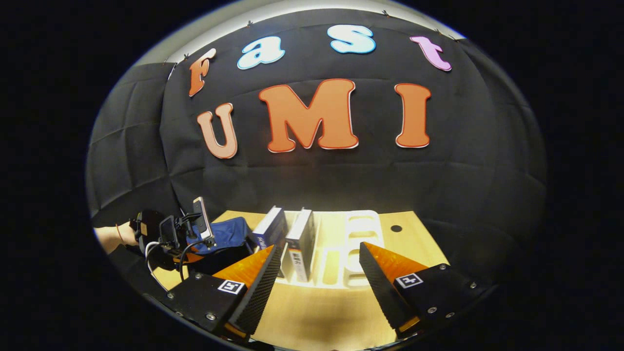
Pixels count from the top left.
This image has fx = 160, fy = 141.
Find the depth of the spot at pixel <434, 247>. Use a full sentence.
The camera is separated from the spot at pixel <434, 247> by 0.433 m.
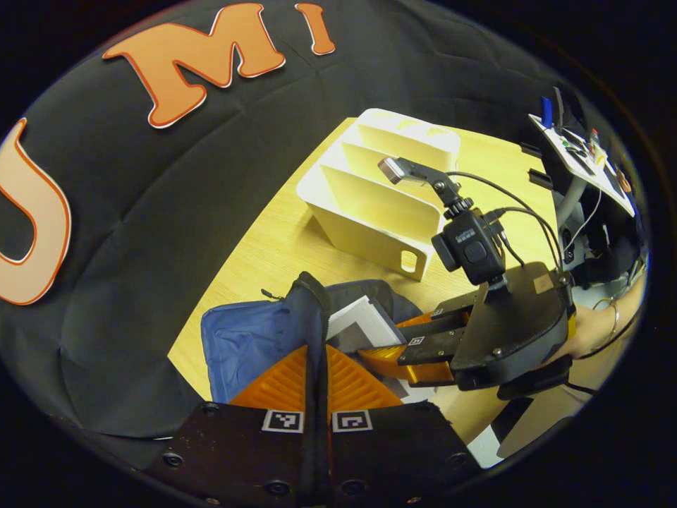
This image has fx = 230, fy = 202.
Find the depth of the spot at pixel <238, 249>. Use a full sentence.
The camera is separated from the spot at pixel <238, 249> by 0.575 m.
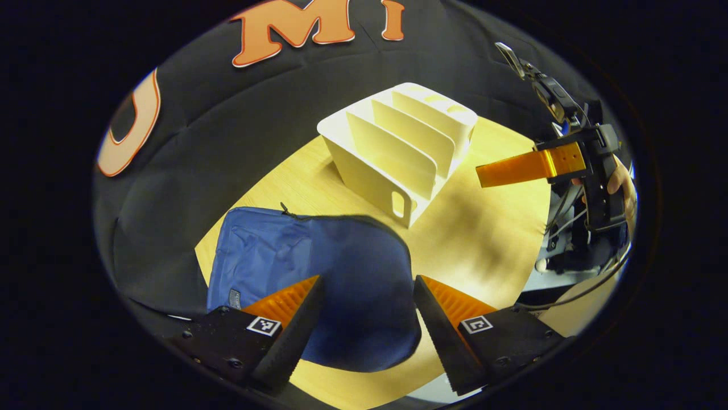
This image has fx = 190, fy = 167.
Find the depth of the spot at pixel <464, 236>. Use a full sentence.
The camera is separated from the spot at pixel <464, 236> by 0.345 m.
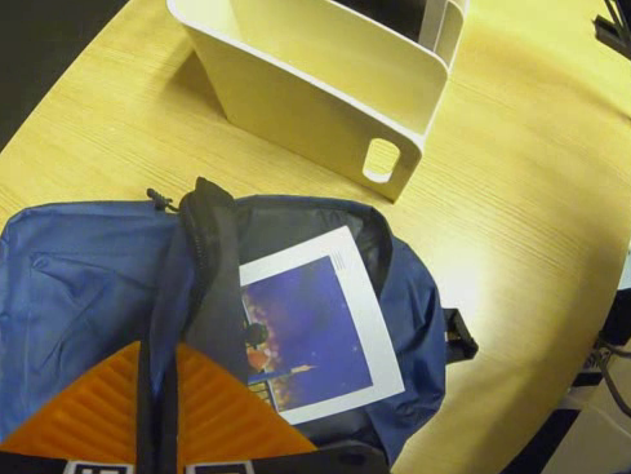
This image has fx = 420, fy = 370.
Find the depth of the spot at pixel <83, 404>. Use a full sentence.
The camera is separated from the spot at pixel <83, 404> by 0.090 m.
